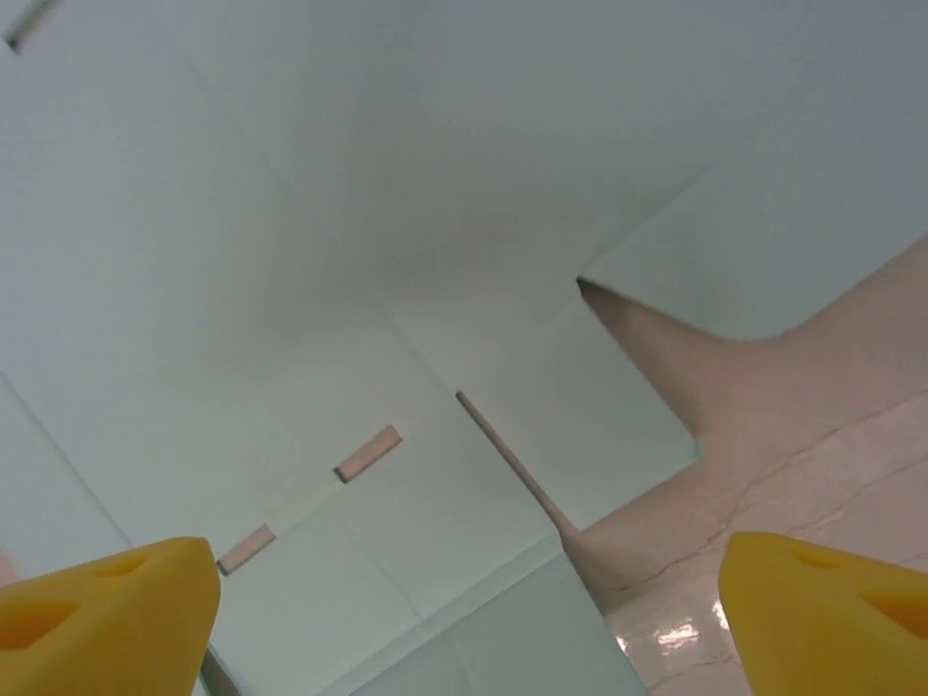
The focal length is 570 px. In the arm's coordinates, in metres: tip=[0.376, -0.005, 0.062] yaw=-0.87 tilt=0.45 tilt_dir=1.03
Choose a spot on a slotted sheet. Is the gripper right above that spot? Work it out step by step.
Slotted sheet: at (364, 234)
Going straight down, the gripper lands at: (496, 485)
Gap right in the image ≈ -0.032 m
Gap up in the image ≈ 0.063 m
Image right, in the arm's axes = (cos(yaw), sin(yaw)) = (cos(-0.87), sin(-0.87)) = (0.645, -0.764)
Image up, in the arm's axes = (-sin(yaw), cos(yaw)) = (0.764, 0.645)
Move = gap right × image right + gap up × image up = -0.032 × (0.645, -0.764) + 0.063 × (0.764, 0.645) = (0.027, 0.065) m
New position = tip + move = (0.376, -0.005) + (0.027, 0.065) = (0.403, 0.060) m
Distance to move = √(0.027² + 0.065²) = 0.070 m
Lined up (within 0.02 m)? 0.070 ≥ 0.02, so no
